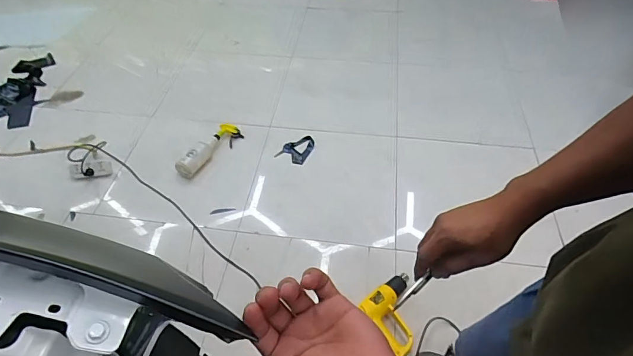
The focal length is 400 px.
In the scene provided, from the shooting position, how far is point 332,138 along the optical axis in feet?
6.00

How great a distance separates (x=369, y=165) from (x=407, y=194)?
22.5cm

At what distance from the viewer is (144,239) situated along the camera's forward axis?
1561 millimetres

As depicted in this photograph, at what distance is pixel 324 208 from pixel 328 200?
1.76 inches

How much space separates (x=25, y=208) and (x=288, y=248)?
1.11 metres

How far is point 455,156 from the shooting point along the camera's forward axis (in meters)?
1.85

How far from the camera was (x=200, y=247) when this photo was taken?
1.54 meters

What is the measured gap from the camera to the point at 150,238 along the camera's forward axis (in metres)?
1.56

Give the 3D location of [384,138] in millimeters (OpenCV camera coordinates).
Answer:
(315, -184, 1850)

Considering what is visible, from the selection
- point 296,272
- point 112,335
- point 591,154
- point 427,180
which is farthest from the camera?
point 427,180

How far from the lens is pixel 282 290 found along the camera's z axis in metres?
0.31

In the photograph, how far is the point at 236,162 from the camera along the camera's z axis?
184.2 cm

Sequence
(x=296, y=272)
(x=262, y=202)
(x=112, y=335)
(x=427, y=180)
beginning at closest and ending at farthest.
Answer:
(x=112, y=335) → (x=296, y=272) → (x=262, y=202) → (x=427, y=180)

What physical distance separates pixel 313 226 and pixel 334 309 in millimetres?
1443

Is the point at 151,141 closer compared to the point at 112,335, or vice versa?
the point at 112,335

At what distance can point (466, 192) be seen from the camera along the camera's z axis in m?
1.89

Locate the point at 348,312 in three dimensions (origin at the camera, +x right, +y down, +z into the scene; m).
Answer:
(0.027, 0.112, 0.332)

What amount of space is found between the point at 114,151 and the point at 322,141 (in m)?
0.95

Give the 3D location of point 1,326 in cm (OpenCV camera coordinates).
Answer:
(-22.3, 10.5, 27.7)

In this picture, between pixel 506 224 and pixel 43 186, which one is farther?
pixel 43 186

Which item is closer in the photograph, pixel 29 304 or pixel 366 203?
pixel 29 304

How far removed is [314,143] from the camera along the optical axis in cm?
179.3
